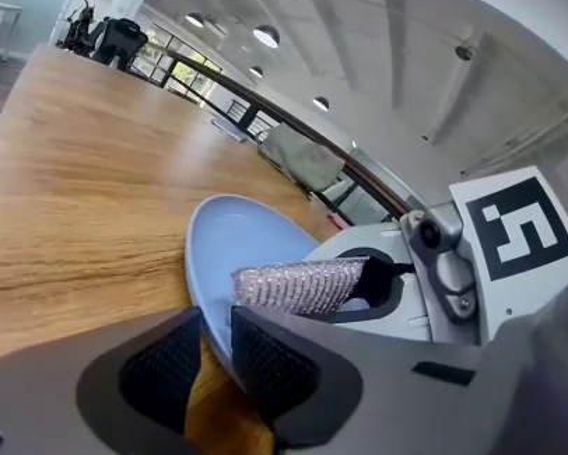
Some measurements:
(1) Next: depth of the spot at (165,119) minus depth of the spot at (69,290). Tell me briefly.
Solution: The spot at (165,119) is 31.6 cm farther back.
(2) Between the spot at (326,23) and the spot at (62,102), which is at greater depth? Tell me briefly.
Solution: the spot at (326,23)
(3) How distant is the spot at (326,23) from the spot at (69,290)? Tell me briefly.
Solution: About 553.1 cm.
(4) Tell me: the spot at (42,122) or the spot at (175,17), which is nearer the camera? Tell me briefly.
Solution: That's the spot at (42,122).
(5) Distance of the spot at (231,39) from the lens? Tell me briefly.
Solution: Around 464.4 cm.
